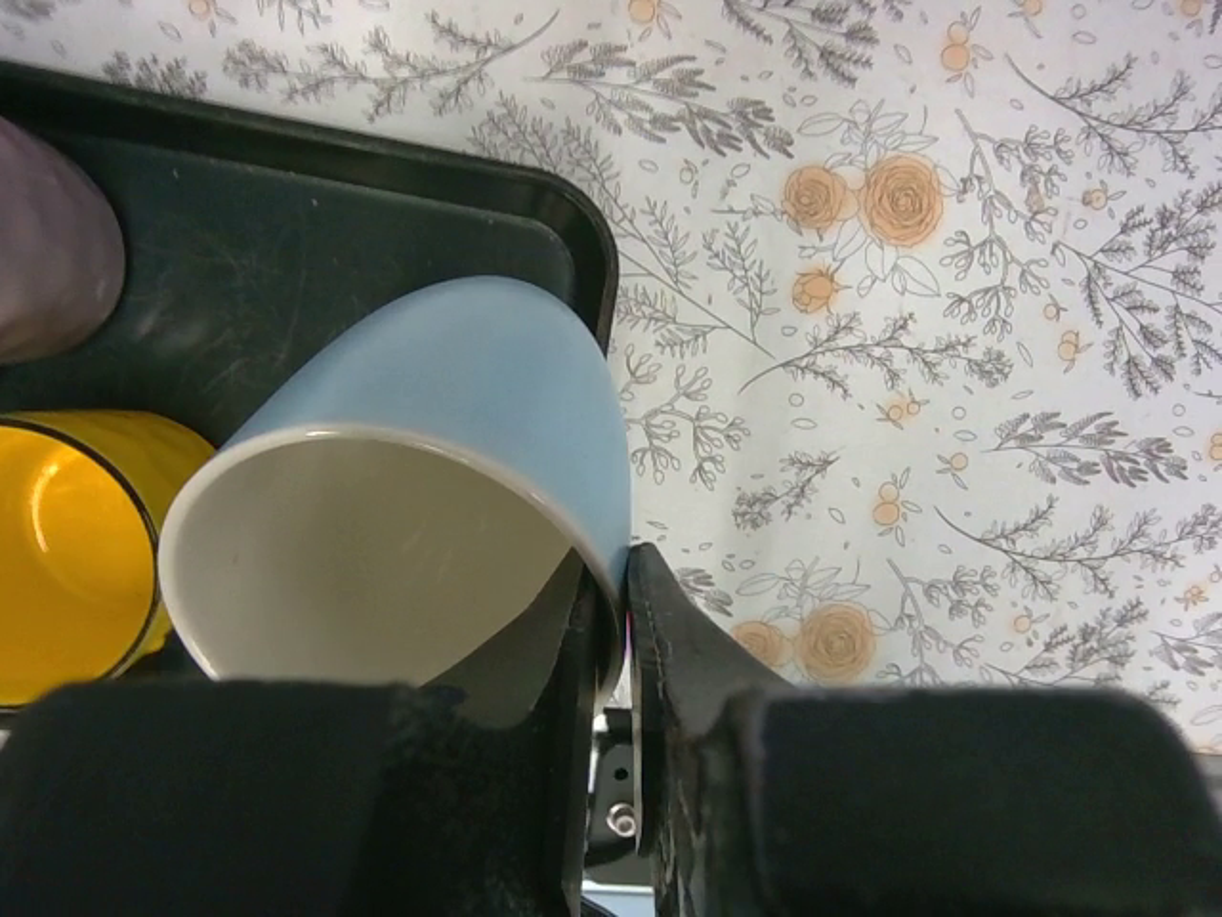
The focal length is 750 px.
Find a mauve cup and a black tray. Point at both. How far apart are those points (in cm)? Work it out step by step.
Mauve cup: pixel (62, 239), depth ~ 23.7 cm
Black tray: pixel (273, 230), depth ~ 29.2 cm
Offset across the image ~ 4.8 cm
Depth offset = 29.2 - 23.7 = 5.5 cm
Straight-line distance = sqrt(offset across the image**2 + depth offset**2) = sqrt(4.8**2 + 5.5**2) = 7.3 cm
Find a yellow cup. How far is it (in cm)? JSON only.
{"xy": [73, 545], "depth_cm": 28.6}
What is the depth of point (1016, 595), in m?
0.36
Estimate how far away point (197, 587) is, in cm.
13.2
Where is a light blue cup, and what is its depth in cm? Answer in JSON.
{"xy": [384, 516], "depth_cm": 17.2}
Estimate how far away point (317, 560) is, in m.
0.16
